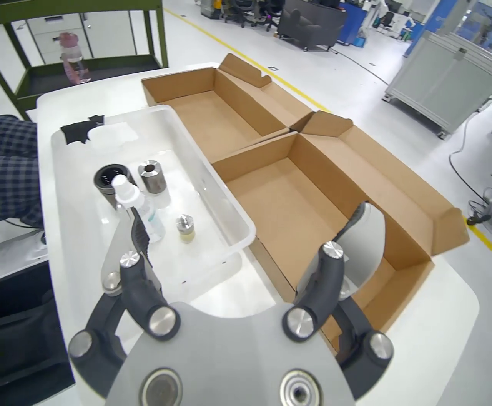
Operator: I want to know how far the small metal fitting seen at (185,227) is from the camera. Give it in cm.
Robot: It's about 26.9 centimeters away.
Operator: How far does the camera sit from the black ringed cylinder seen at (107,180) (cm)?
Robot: 29.0 centimeters from the camera.
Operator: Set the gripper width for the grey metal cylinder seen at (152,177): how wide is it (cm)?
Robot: roughly 3.5 centimeters
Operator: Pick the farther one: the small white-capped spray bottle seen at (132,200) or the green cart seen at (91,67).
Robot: My answer is the green cart.
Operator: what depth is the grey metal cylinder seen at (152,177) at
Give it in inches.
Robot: 12.2 inches, roughly.
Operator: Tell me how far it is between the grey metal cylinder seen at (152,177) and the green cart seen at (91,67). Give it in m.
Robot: 1.102 meters or so.
